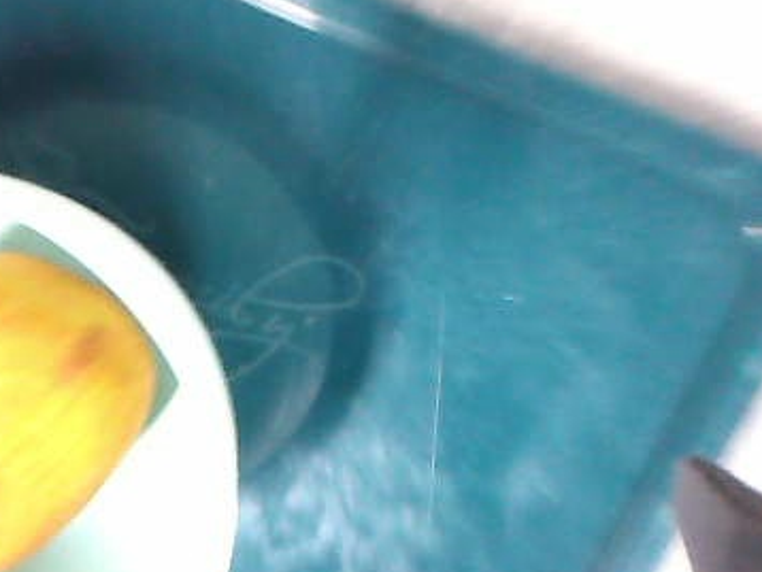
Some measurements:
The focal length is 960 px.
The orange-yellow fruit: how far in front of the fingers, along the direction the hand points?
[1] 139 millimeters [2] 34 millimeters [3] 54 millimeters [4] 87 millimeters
[3]

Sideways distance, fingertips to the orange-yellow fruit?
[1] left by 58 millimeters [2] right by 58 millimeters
[1]

